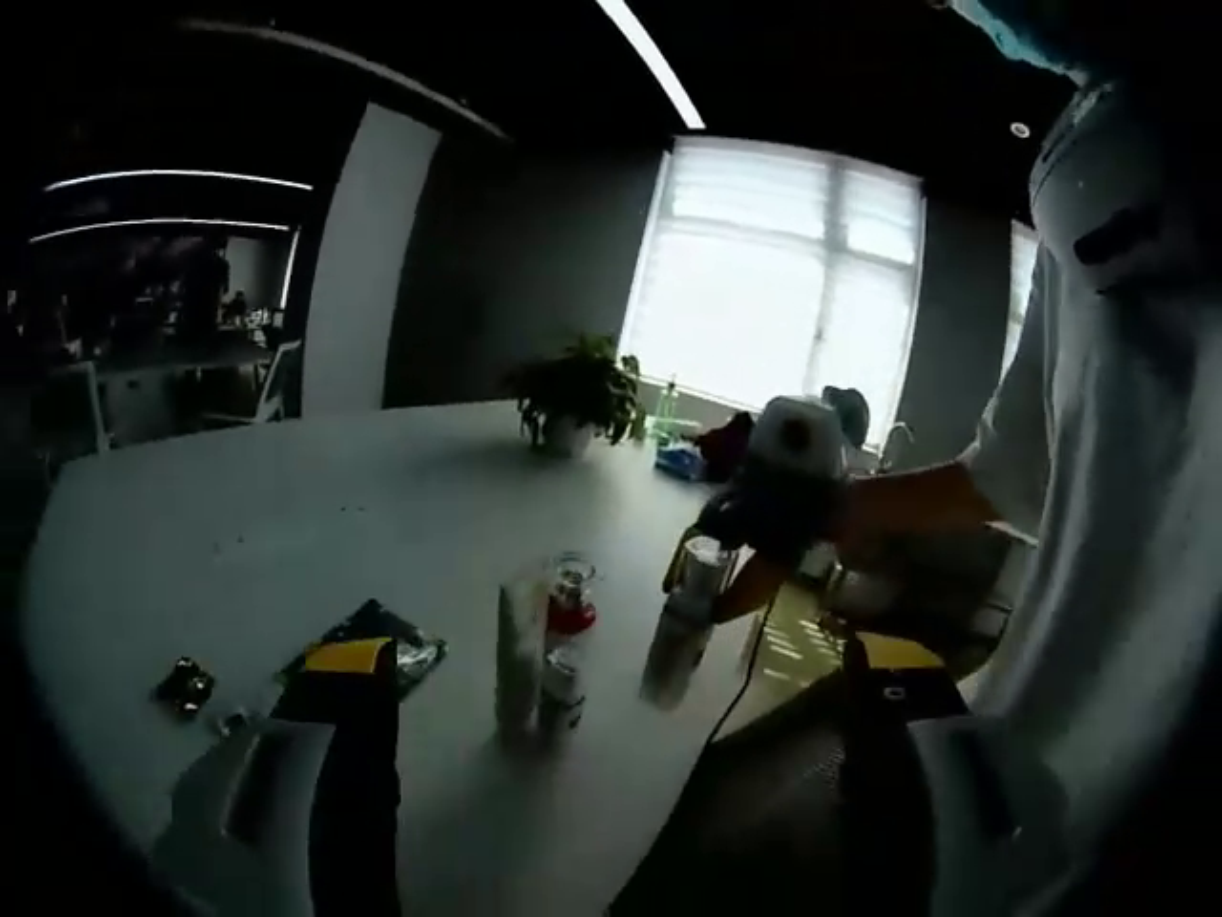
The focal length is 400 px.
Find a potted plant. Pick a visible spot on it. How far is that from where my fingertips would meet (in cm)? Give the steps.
Where the fingertips would meet: at (610, 612), depth ≈ 12.4 cm
Potted plant: at (575, 396), depth ≈ 100.5 cm
Forward = object depth - fingertip depth = 100.5 - 12.4 = 88.1 cm
Right of the fingertips ≈ -10.5 cm
Down from the fingertips ≈ -20.3 cm
Distance = sqrt(forward^2 + right^2 + down^2) = sqrt(88.1^2 + (-10.5)^2 + (-20.3)^2) = 91.0 cm
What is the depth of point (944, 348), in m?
1.689
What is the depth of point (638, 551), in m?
0.684
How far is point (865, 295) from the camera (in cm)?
189.3
